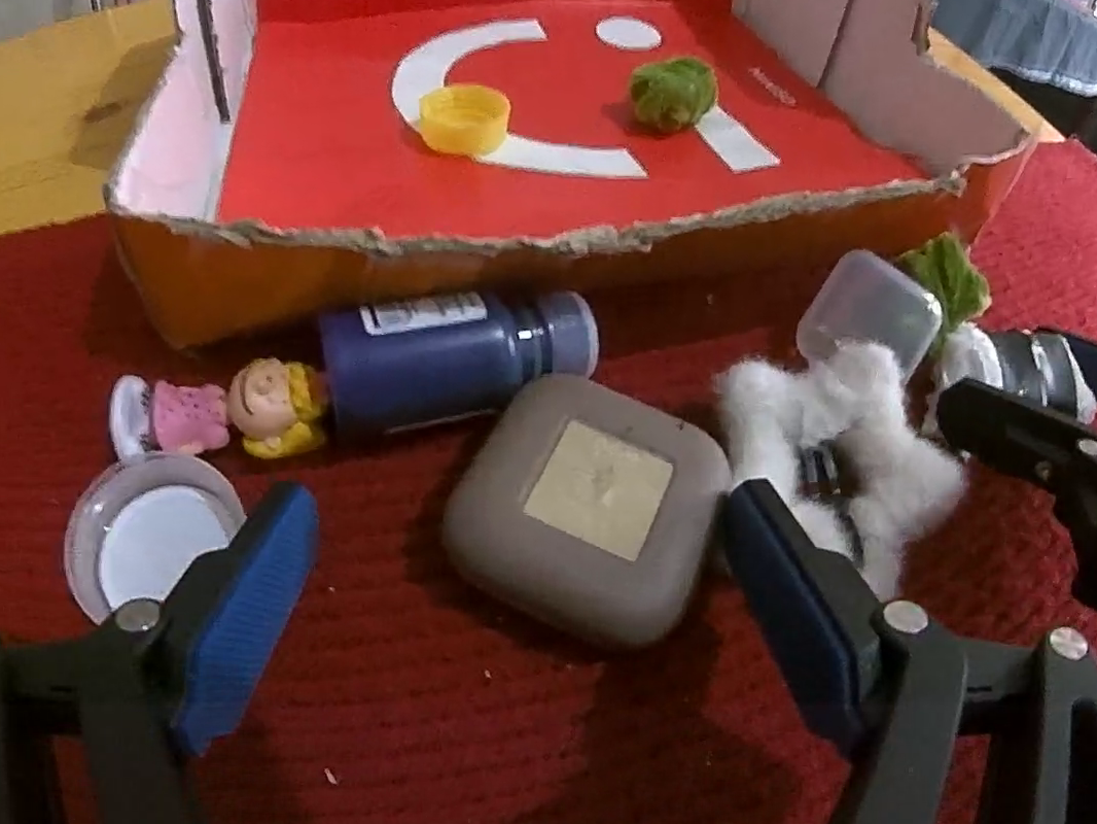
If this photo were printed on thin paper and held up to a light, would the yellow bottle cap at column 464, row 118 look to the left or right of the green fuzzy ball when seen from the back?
right
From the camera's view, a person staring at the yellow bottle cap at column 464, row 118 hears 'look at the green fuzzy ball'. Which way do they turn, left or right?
right
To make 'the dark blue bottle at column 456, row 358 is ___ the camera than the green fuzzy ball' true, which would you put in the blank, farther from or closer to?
closer to
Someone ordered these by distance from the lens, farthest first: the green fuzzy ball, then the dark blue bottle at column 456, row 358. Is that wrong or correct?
correct
